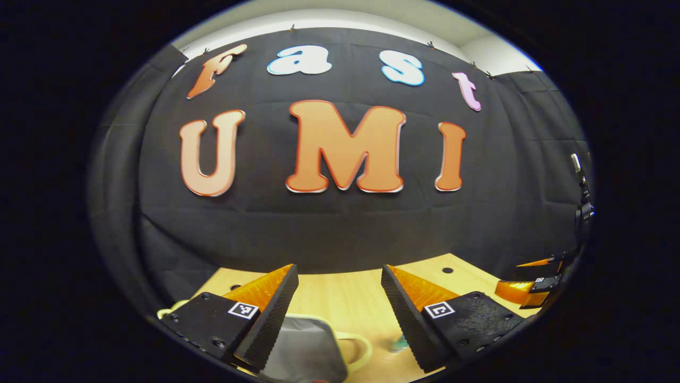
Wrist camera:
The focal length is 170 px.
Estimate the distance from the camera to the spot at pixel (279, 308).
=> 81 millimeters
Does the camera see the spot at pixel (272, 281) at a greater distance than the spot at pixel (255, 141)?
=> No
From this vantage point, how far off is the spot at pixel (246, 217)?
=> 506 millimeters
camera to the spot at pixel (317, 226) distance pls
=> 507 millimeters
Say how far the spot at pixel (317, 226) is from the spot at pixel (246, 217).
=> 247 millimeters
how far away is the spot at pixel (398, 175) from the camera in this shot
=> 461 millimeters
